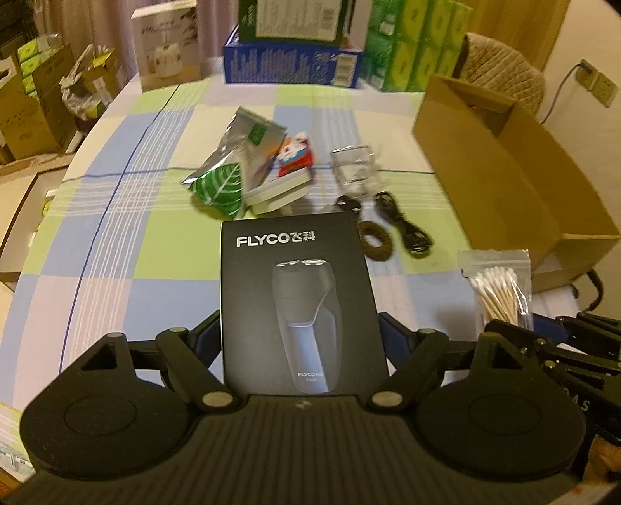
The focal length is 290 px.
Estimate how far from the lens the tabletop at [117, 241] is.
About 29.6 cm.

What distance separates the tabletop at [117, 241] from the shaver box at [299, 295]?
It's about 27.1 cm.

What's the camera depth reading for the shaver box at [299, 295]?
Approximately 14.1 cm.

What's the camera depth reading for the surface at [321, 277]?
14.6 cm.

